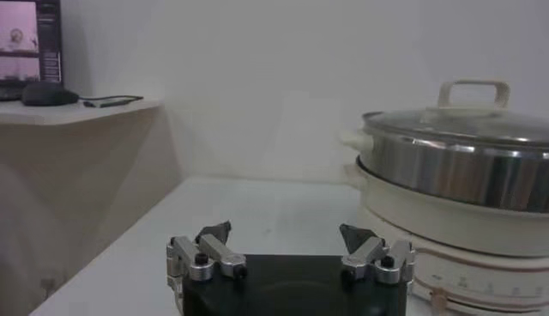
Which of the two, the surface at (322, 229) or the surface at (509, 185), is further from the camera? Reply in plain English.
Of the two, the surface at (322, 229) and the surface at (509, 185), the farther is the surface at (322, 229).
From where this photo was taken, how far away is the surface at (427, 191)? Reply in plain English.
Measured from the camera, the surface at (427, 191) is 33.2cm away.
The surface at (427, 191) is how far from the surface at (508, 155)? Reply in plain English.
The straight-line distance between the surface at (508, 155) and the surface at (427, 191) is 8.5cm.
